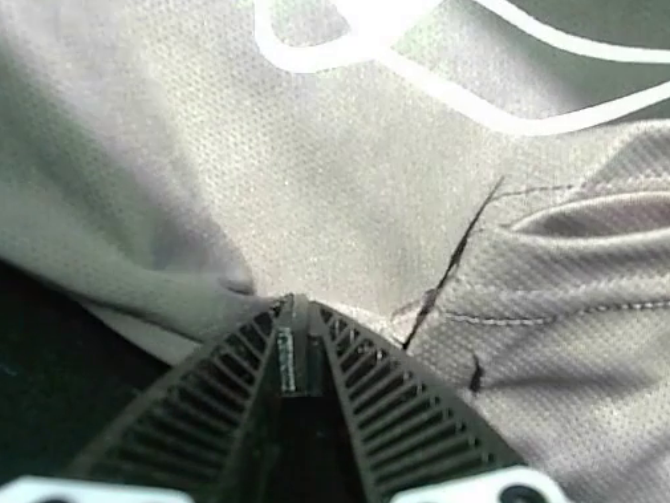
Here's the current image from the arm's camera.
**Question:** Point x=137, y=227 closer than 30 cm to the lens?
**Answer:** Yes

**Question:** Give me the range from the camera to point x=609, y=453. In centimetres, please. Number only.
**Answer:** 14.0

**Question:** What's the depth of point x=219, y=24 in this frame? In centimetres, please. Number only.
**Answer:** 13.5

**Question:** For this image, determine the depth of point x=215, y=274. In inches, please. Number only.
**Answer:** 5.6

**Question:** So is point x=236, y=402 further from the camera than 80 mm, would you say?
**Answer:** Yes

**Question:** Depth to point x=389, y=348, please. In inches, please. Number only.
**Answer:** 4.4

